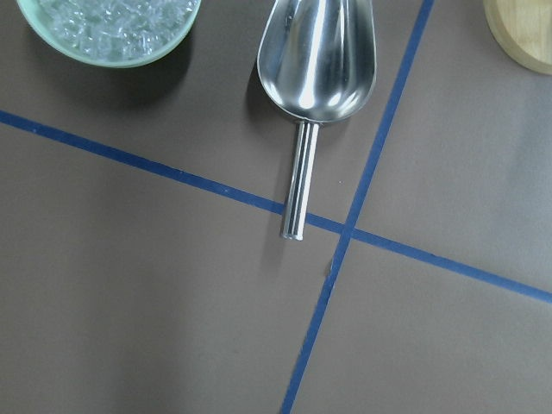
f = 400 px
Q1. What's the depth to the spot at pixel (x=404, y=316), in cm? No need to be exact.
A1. It's roughly 38cm from the lens.

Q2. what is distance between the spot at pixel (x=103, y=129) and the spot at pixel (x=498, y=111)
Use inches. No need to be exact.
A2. Roughly 14in in a straight line.

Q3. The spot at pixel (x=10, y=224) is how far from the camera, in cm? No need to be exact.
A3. Looks like 34cm.

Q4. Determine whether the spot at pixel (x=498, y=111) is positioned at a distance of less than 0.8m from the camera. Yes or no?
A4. Yes.

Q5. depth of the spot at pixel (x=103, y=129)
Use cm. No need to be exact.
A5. The camera is 35cm from the spot at pixel (x=103, y=129).

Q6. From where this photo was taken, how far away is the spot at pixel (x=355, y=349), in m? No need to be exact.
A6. Its depth is about 0.38m.

